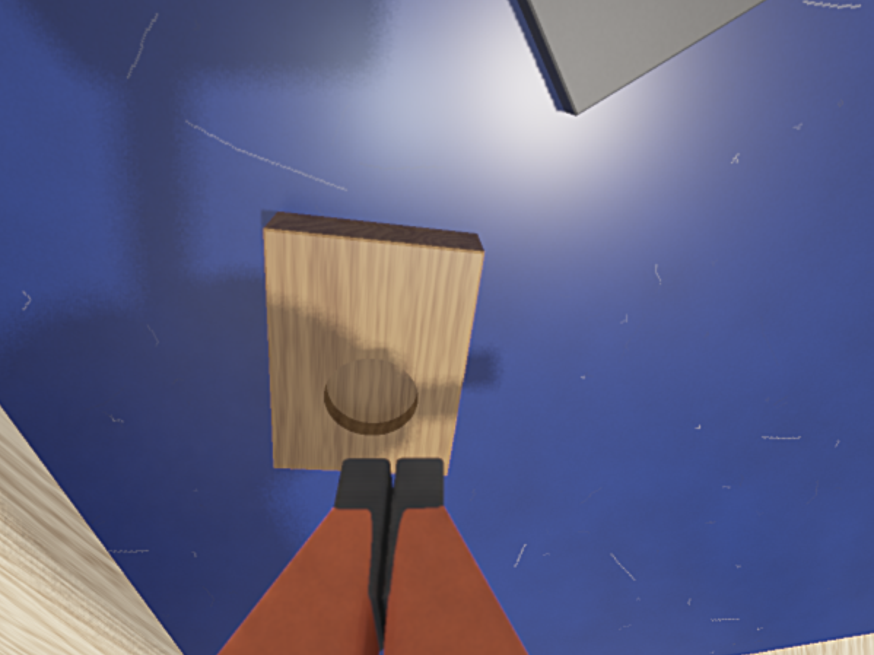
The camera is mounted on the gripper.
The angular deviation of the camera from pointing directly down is 27°.
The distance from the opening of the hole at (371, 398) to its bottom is 0.6 centimetres.
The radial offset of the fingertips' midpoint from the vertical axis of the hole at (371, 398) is 1.0 centimetres.
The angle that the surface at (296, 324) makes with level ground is 0°.
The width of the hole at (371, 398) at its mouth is 2.5 centimetres.
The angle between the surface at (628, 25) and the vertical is 90°.
